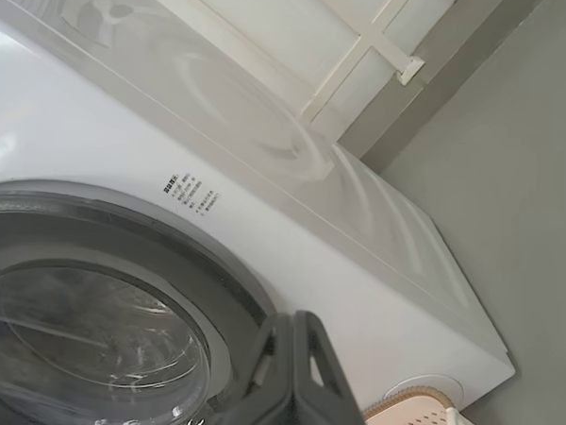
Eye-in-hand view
**Estimate the distance that separates pixel (198, 395) and pixel (468, 45). Give it in millimetres. Number only.**
1015

**Report the depth value at pixel (198, 395). Give it in millimetres. Number only.**
597

**How far is pixel (431, 355) from where the picture was taken, in millimetres? Number only.**
543

**Along the viewing direction, how far away is pixel (503, 93), in millimetres? Number only.**
1033

**Of pixel (426, 154) and pixel (407, 264), which sits deeper in the scene?**
pixel (426, 154)

